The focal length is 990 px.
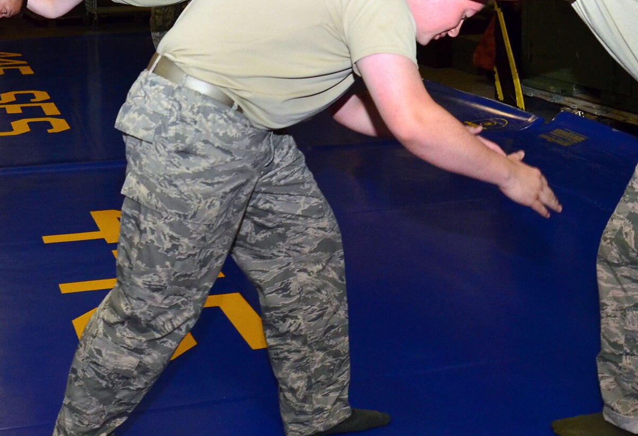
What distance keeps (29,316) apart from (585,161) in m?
3.55

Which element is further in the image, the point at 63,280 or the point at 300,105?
the point at 63,280

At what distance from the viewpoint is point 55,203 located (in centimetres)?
532

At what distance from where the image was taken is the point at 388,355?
11.5 ft

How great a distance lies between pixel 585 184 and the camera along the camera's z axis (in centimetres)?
554

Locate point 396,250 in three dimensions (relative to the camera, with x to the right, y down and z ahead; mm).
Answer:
(352, 147, 4529)

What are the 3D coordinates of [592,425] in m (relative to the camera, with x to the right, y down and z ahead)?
(0.79, 0.60, 2.94)

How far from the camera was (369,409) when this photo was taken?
3.08 m

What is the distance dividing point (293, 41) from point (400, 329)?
173cm

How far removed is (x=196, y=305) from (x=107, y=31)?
1123cm

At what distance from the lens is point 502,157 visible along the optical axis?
86.9 inches

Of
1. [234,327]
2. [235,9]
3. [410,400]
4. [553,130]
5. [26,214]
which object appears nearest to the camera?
[235,9]

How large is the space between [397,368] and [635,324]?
0.89m

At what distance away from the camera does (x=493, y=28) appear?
8136mm

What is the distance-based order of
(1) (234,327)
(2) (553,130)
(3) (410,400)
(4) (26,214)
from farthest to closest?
(2) (553,130)
(4) (26,214)
(1) (234,327)
(3) (410,400)

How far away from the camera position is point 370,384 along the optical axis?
3.29m

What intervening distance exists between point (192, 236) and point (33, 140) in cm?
468

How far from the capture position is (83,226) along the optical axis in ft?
16.2

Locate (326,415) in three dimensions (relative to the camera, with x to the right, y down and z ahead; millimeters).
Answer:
(21, 567, 2890)

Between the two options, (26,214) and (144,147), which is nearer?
(144,147)

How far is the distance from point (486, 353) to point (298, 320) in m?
1.03

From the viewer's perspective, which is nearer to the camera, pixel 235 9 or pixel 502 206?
pixel 235 9

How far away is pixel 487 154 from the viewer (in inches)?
84.6
